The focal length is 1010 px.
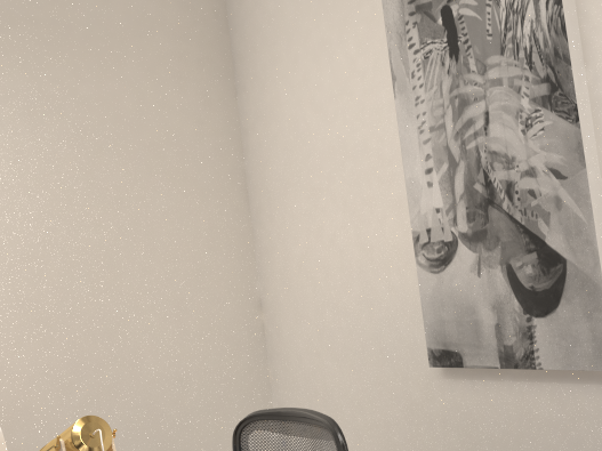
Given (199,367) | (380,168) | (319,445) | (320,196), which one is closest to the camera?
(319,445)

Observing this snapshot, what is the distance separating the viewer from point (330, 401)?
3.73 m

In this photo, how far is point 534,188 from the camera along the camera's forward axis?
107 inches

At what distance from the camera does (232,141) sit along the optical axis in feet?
13.5

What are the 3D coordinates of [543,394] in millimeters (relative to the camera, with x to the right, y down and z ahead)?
(670, 467, 2825)

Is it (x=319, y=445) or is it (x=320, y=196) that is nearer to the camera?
(x=319, y=445)

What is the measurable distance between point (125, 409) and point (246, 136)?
118cm

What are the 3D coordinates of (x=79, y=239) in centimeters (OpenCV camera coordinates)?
(-82, 5, 373)

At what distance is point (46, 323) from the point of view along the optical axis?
3.63 m

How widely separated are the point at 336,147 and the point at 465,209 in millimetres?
743

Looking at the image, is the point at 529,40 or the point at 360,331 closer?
the point at 529,40

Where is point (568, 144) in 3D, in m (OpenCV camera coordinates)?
(0.69, -0.21, 2.61)

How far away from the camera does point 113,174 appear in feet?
12.5

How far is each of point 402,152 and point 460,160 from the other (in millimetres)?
272

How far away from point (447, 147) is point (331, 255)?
794mm

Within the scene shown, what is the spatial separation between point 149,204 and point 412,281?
1158 millimetres

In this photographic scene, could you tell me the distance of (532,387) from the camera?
2.86m

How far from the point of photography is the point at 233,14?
4116 millimetres

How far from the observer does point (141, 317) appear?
382cm

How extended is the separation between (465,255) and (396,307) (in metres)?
0.45

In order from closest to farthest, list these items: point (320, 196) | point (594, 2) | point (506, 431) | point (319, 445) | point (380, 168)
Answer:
point (594, 2) → point (319, 445) → point (506, 431) → point (380, 168) → point (320, 196)

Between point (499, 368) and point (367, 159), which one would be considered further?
point (367, 159)

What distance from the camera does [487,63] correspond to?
2836mm
